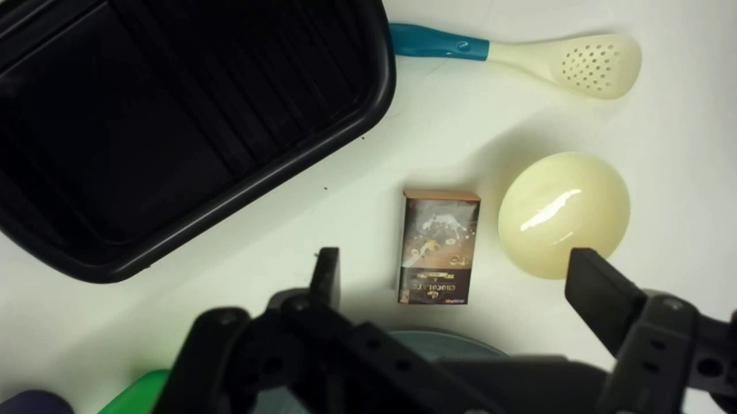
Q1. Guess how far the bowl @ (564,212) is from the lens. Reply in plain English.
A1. Relative to the camera, the bowl @ (564,212) sits at a depth of 0.282 meters.

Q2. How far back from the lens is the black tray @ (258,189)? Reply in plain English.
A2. The range from the camera to the black tray @ (258,189) is 0.250 meters.

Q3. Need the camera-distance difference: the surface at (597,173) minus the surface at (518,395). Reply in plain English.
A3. The range offset of the surface at (597,173) beyond the surface at (518,395) is 0.170 meters.

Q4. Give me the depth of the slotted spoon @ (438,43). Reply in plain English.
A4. Judging by eye, the slotted spoon @ (438,43) is 0.245 meters from the camera.

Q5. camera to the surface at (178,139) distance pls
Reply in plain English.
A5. The surface at (178,139) is at a depth of 0.265 meters.

